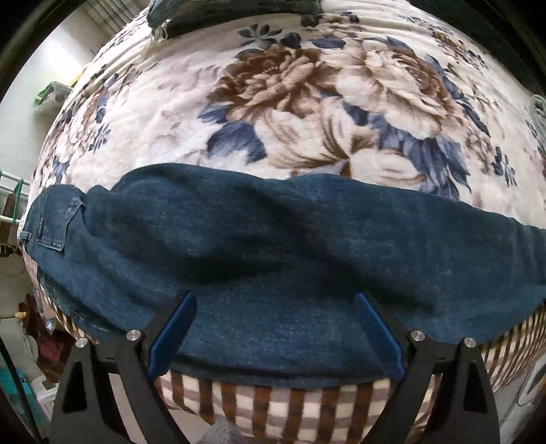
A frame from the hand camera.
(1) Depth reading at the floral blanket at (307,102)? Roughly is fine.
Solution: 18cm
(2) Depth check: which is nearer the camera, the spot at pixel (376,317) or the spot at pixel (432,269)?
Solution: the spot at pixel (376,317)
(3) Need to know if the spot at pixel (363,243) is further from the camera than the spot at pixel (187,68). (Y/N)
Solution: N
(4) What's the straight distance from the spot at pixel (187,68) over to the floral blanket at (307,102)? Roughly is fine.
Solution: 20cm
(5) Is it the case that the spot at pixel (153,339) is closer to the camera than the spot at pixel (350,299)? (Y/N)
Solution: Y
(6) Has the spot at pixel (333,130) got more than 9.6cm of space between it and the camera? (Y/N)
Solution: Y
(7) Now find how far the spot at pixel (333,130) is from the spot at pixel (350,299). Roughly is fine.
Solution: 15cm
